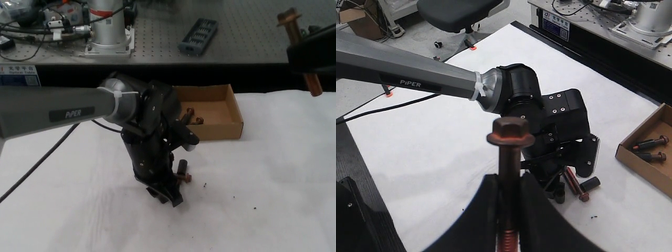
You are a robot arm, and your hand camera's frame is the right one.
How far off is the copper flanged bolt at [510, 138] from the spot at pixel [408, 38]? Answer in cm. 224.3 centimetres
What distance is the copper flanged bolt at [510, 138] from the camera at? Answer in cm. 9.9 centimetres
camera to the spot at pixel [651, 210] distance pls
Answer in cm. 46.2 centimetres
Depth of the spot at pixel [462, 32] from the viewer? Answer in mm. 2051 millimetres
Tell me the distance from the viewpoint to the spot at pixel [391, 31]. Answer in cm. 207.9 centimetres
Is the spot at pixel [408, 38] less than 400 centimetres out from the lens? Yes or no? yes
